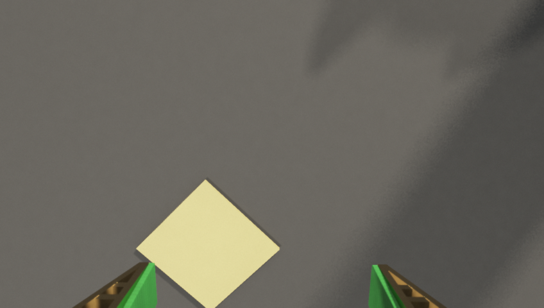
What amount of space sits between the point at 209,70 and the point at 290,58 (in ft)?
0.139

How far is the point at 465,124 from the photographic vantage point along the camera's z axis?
0.198m

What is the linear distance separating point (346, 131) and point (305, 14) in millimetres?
64

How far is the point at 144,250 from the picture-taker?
0.710 ft

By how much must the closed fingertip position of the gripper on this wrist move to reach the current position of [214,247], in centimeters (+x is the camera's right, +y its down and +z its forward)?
(-3.1, 1.7, 10.8)

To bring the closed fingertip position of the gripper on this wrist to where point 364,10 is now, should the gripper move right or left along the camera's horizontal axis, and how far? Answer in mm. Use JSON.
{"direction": "right", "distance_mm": 48}

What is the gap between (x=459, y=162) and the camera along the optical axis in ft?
0.668

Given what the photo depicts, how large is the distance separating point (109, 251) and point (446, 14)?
0.737ft

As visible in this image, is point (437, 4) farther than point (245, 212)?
No

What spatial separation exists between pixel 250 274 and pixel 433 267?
10.7 centimetres

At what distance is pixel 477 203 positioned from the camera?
0.686ft

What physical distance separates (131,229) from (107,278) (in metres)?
0.036

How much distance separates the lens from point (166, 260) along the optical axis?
8.57 inches

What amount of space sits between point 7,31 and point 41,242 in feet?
0.388

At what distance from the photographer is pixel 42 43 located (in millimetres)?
191

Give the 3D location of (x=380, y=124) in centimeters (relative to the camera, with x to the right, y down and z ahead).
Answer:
(5.8, -1.6, 19.9)

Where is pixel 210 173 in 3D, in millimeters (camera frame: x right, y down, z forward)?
(-34, 10, 207)

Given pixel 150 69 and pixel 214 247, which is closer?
pixel 150 69

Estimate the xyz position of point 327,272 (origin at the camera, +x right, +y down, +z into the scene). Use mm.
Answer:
(33, 70, 221)

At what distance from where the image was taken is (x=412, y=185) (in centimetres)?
20.7

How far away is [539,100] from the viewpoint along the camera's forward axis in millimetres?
195

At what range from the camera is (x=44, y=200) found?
0.697ft

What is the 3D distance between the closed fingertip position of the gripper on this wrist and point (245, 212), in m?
0.106
